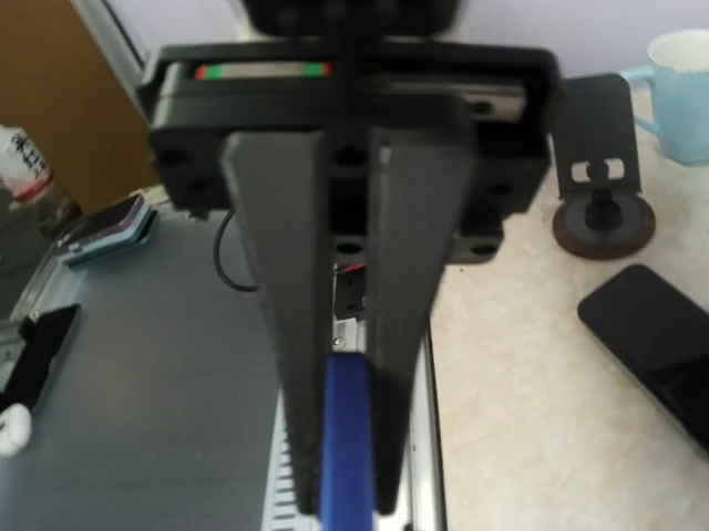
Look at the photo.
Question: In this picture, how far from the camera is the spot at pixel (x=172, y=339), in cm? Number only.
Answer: 57.8

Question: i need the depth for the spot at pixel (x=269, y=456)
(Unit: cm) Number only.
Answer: 43.3

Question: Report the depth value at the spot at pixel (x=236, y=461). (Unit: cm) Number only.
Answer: 44.0

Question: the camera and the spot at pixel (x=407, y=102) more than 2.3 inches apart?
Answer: yes

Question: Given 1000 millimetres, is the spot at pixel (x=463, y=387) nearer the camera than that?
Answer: yes

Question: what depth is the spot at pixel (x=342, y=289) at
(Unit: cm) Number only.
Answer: 53.0

